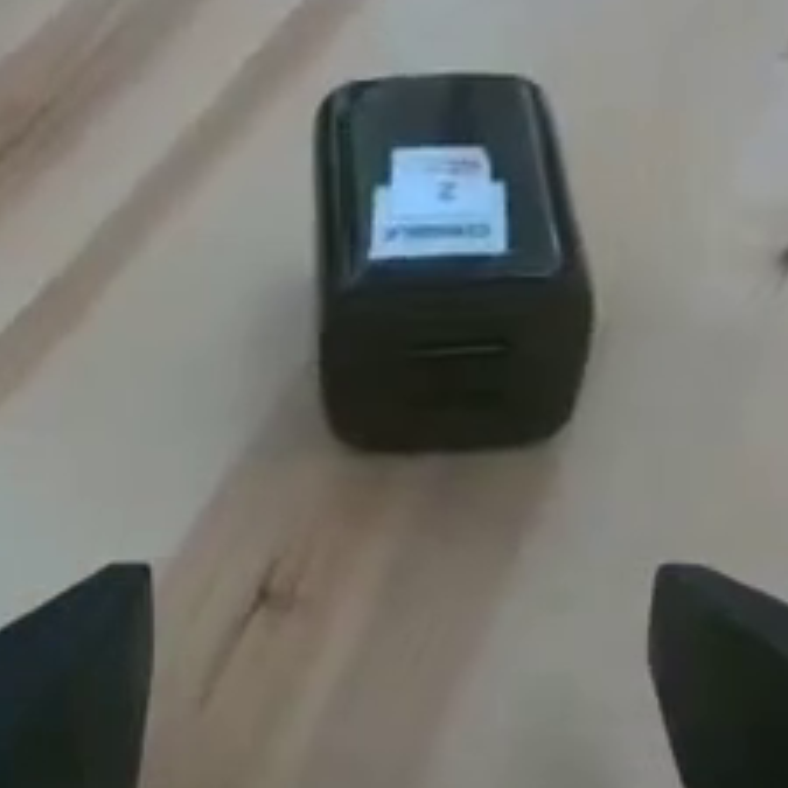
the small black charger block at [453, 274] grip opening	1 inch
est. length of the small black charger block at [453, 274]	2 inches
